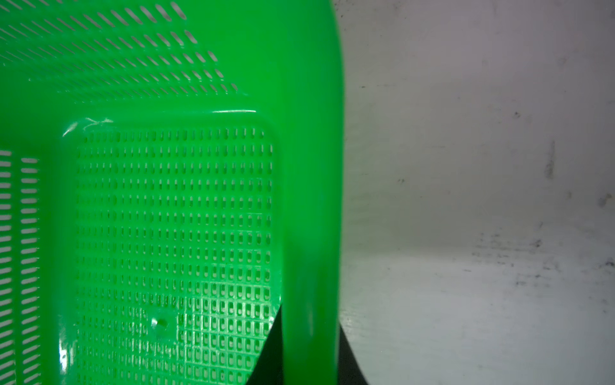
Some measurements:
Compared with the jaws, the bright green perforated tray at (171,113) is off to the left.
The forward distance from the fingertips along the gripper's axis to the bright green perforated tray is four inches.
